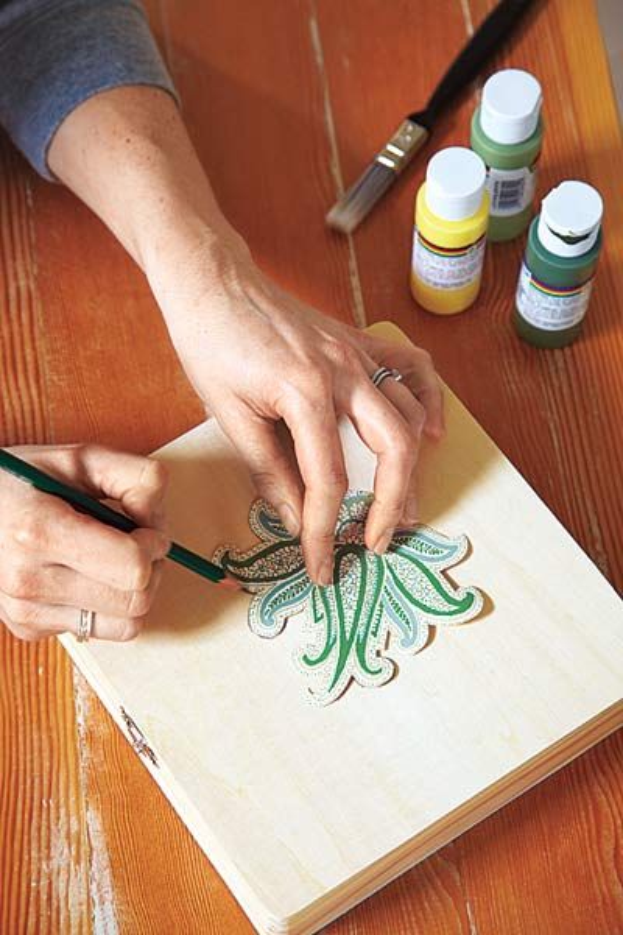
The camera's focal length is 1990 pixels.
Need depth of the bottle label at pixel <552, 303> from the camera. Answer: Approx. 1000 millimeters.
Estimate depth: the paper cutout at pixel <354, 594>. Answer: Approx. 925 millimeters.
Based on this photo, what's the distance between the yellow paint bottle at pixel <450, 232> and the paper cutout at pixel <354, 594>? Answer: Approx. 192 millimeters.
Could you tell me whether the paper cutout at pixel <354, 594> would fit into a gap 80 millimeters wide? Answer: No.
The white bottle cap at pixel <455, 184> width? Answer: Approx. 28 millimeters.
